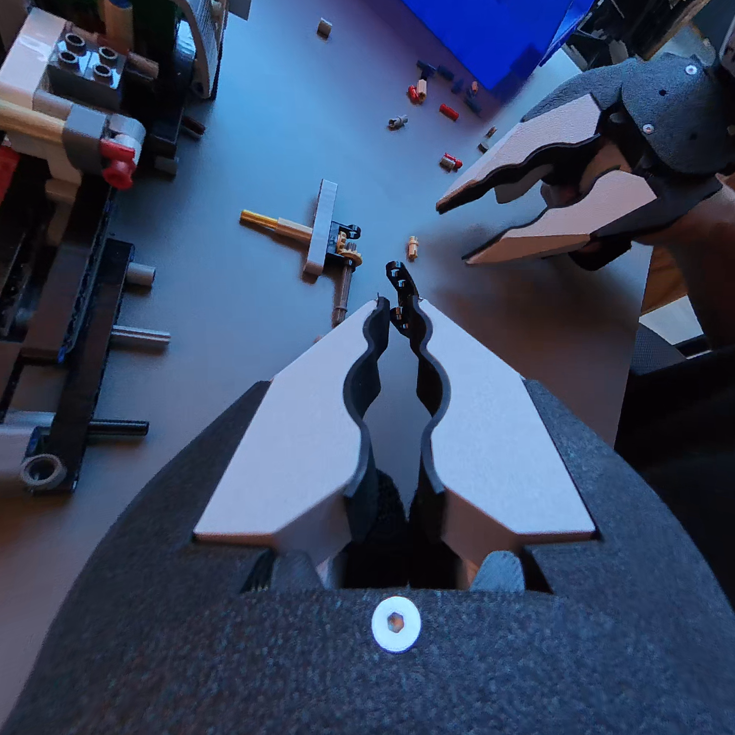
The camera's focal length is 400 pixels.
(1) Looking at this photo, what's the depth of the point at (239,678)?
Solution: about 4.9 cm
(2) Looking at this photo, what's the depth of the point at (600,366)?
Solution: about 26.6 cm
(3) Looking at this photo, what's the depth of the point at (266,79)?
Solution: about 22.1 cm
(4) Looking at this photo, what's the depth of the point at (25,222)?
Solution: about 12.8 cm
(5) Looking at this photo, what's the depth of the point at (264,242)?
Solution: about 18.5 cm
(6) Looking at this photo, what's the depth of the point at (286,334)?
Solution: about 17.4 cm
